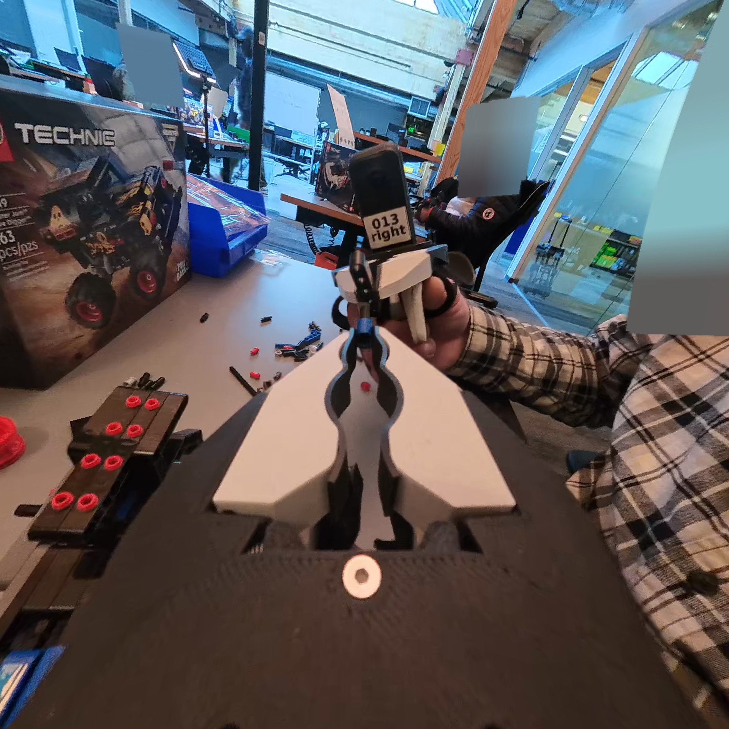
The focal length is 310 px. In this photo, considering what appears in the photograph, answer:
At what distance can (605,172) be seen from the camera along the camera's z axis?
309.0 centimetres

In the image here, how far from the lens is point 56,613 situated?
107mm

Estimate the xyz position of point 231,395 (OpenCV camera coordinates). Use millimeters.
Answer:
(-125, 29, 288)

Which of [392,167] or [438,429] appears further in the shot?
[392,167]

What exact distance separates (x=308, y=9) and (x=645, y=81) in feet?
17.02

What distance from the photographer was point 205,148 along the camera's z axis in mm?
2508

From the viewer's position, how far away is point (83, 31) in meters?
4.36

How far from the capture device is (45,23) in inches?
160.63

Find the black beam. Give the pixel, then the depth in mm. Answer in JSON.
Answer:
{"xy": [361, 276], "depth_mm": 138}

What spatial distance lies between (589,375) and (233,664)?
38.6cm

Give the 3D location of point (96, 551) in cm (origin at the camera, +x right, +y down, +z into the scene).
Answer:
(-10.6, 7.4, 12.1)

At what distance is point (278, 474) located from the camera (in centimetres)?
7.0

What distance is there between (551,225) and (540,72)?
119.26 inches

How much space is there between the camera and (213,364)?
315mm

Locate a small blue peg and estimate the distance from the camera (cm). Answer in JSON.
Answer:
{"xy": [363, 328], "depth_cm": 13.8}

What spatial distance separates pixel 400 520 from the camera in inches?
8.96

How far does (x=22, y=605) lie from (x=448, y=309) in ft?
0.91

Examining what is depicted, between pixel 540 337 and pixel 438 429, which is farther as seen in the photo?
pixel 540 337

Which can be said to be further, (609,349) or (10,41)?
(10,41)

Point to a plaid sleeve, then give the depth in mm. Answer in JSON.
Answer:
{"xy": [552, 366], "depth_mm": 326}
